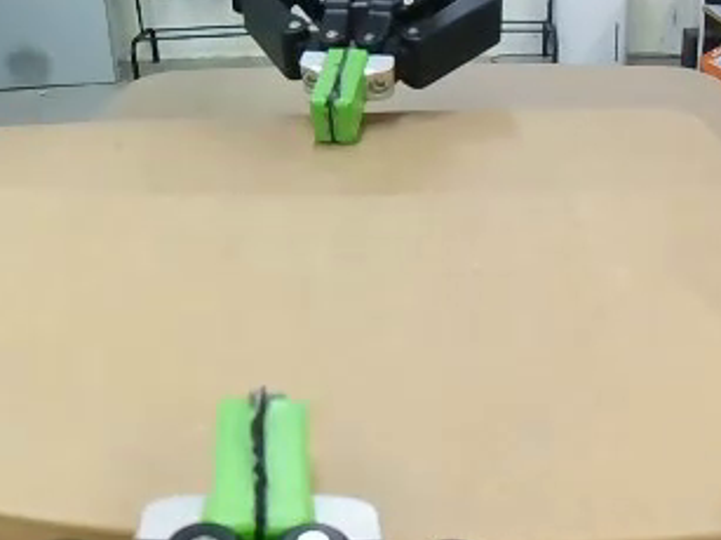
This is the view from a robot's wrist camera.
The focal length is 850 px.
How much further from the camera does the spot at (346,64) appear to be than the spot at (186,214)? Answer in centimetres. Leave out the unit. 8
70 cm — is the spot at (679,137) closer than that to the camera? yes
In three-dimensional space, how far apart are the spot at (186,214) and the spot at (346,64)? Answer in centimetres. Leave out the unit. 11
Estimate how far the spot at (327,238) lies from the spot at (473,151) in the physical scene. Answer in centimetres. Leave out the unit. 10
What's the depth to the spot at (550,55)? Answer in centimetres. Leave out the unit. 384
